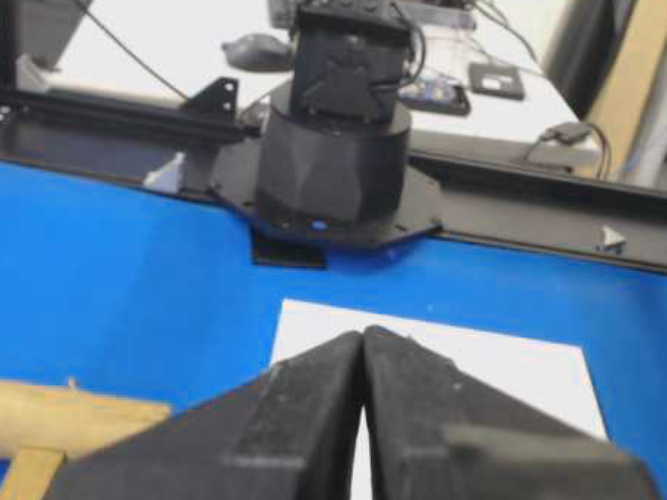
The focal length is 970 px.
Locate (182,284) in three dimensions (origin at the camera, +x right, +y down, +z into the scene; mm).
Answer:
(-100, 23, 644)

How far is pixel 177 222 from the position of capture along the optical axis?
2.344ft

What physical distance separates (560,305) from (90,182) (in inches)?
14.59

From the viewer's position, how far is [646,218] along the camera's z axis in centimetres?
83.0

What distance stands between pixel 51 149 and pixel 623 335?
465 millimetres

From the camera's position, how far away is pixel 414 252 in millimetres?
727

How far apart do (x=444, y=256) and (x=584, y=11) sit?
872 mm

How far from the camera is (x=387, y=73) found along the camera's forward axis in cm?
63.1

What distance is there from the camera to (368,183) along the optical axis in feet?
2.230

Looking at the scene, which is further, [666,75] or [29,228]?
[666,75]

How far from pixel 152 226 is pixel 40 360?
0.170 meters

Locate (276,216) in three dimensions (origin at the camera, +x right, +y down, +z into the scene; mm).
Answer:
(-40, -23, 687)

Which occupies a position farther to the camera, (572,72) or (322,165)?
(572,72)

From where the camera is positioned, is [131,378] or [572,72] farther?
[572,72]

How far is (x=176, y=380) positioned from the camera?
0.557m

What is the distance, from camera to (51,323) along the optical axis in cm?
58.8

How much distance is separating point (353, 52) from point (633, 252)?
0.301 metres

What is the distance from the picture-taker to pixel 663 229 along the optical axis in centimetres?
81.5

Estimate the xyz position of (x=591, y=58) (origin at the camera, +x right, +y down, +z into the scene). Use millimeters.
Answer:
(396, -293, 1488)

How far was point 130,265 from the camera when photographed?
65.6 centimetres

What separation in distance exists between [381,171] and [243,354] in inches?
6.93
